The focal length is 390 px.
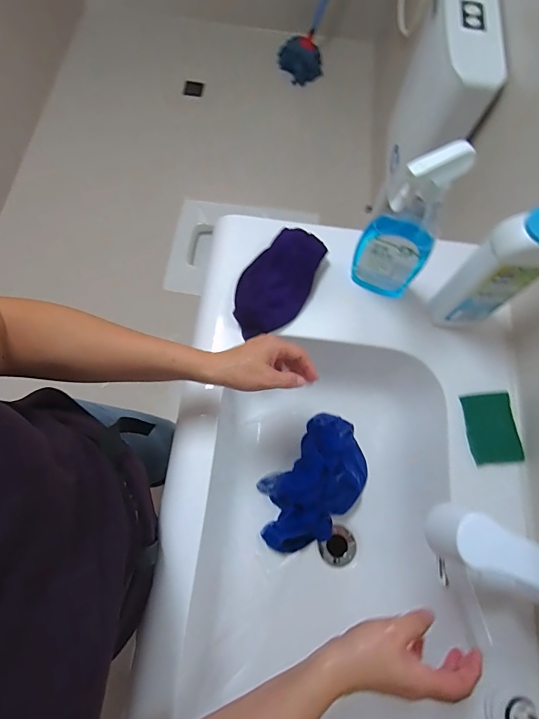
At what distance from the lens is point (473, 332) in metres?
0.62

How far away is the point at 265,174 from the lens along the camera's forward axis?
209.3cm

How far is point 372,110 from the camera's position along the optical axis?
185.7 centimetres

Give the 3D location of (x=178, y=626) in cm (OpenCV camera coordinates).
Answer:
(-11.0, 32.3, 48.4)

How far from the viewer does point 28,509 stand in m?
0.26

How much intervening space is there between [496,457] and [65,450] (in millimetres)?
537

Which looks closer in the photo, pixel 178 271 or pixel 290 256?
pixel 290 256

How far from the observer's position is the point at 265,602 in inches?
23.52

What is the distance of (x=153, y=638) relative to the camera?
474 mm

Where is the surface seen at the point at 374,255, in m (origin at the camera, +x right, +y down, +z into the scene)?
(0.150, -0.150, 0.560)

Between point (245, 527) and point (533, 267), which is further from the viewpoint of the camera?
point (245, 527)

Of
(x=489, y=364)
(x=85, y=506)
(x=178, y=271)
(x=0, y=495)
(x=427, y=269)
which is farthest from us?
(x=178, y=271)

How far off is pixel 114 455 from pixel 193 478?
118 millimetres

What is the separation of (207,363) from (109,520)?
0.18m

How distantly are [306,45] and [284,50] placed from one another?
107mm

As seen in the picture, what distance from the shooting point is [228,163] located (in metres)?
2.03

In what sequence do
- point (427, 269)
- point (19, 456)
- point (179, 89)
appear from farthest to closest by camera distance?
1. point (179, 89)
2. point (427, 269)
3. point (19, 456)

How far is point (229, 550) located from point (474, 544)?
0.40 meters

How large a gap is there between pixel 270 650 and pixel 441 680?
286 mm

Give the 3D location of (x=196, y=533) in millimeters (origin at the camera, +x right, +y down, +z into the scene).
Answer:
(-93, 222, 508)

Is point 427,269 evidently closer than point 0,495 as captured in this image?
No

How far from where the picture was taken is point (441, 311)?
58.5 centimetres

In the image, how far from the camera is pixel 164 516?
1.712 feet
